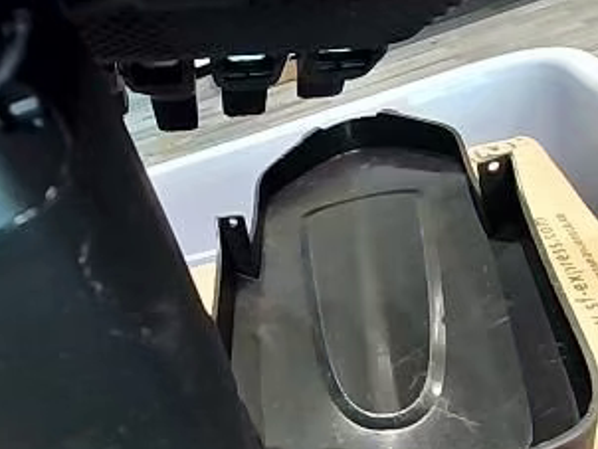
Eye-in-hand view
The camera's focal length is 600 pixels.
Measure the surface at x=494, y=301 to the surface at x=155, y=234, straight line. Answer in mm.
Just about 219 mm.
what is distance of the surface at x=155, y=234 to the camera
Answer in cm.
Looks like 5.9 cm.
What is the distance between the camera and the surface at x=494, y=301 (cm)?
Approximately 25.6 cm.
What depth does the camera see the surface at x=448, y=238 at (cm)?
Somewhere near 29.4 cm.
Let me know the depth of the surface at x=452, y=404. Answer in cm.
Somewhere near 22.0 cm.
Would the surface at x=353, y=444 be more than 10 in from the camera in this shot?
no
